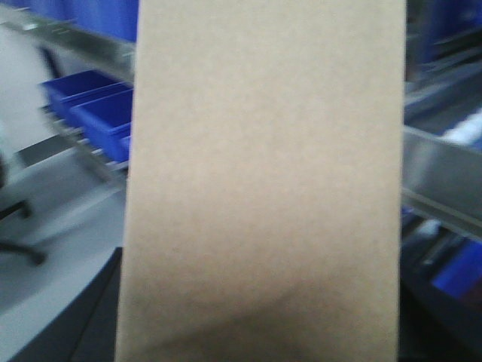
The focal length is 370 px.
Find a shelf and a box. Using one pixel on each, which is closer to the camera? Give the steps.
Shelf: pixel (444, 182), depth ~ 43.8 cm
Box: pixel (260, 173), depth ~ 8.0 cm
Compare the depths: 8.0 < 43.8
Answer: box
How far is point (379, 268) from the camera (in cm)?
8.0
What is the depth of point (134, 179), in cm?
8.1
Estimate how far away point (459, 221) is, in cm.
44.0
